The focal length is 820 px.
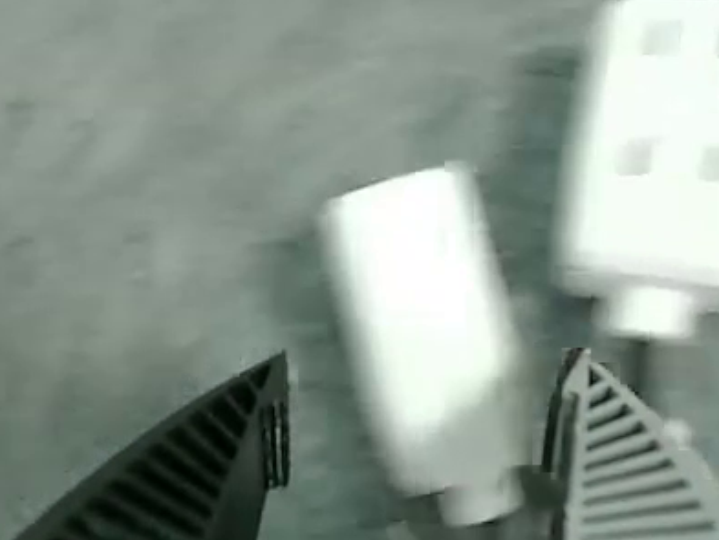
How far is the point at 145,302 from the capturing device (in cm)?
17.0

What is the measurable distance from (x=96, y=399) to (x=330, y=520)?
0.183 ft

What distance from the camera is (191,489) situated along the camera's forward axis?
98 millimetres

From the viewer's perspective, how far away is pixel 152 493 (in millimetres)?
96

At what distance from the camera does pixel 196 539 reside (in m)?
0.092

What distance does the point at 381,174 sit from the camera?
6.33 inches

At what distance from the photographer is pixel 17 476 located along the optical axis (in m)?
0.171

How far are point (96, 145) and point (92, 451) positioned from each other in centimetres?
6.6

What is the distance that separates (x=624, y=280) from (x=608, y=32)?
0.041 m

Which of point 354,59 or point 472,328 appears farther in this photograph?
point 354,59

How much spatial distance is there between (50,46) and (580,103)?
4.74 inches

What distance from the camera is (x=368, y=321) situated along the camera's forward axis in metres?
0.141

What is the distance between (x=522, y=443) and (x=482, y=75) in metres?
0.068

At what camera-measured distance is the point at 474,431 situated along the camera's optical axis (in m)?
0.135

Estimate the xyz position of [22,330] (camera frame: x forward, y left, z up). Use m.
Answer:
(0.177, 0.073, -0.013)

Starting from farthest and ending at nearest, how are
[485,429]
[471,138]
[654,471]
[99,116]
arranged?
[99,116] > [471,138] > [485,429] > [654,471]

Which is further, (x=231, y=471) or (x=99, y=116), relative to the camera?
(x=99, y=116)

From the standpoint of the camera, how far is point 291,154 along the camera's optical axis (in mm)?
166

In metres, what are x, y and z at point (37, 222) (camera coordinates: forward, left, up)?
(0.181, 0.072, 0.011)

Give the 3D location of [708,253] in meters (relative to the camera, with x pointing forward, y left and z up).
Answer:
(0.125, -0.052, 0.002)

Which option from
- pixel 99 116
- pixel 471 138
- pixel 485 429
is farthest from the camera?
pixel 99 116

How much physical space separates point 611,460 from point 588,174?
5.2cm

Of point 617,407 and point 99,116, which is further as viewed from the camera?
point 99,116
